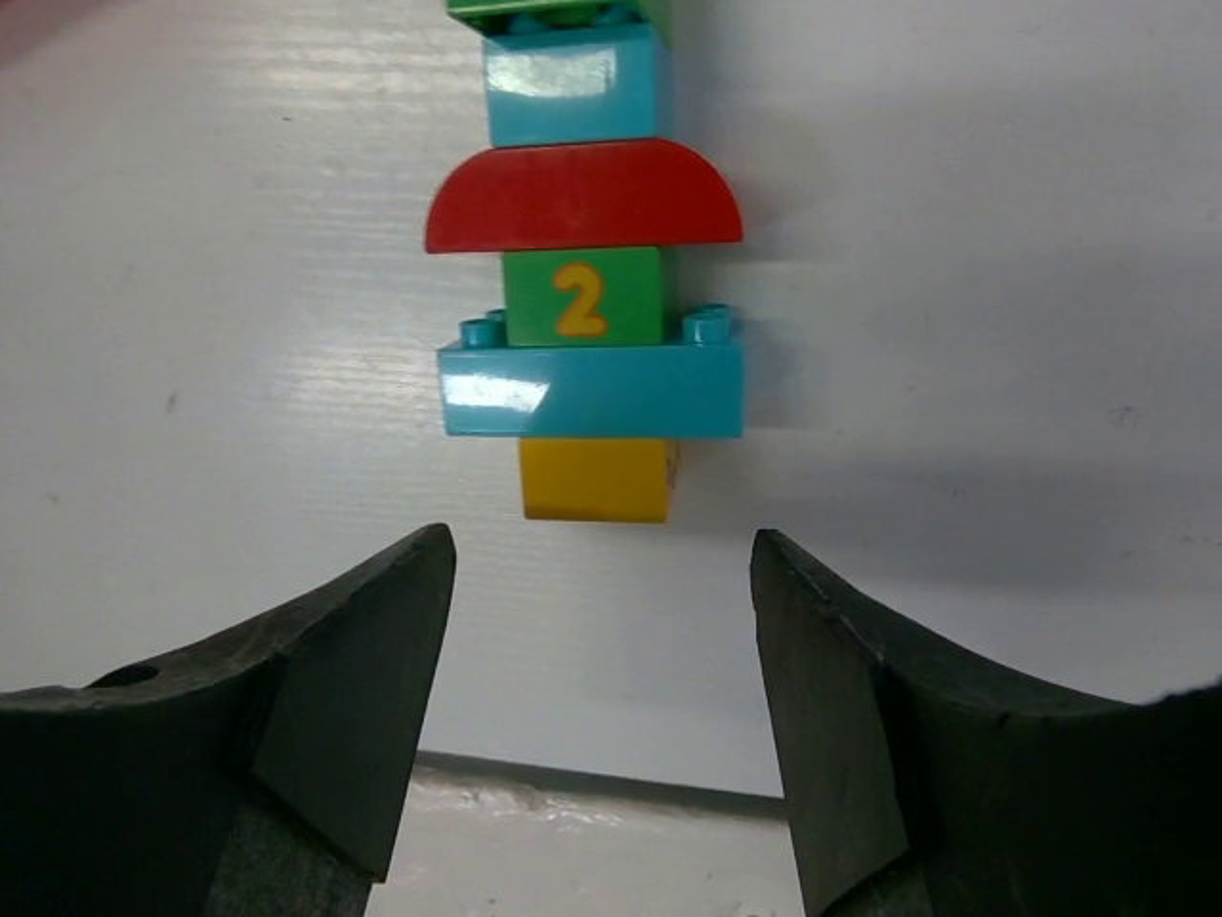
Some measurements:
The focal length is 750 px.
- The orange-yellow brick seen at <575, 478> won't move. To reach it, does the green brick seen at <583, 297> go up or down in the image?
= down
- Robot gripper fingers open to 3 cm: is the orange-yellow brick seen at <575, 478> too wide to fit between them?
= no
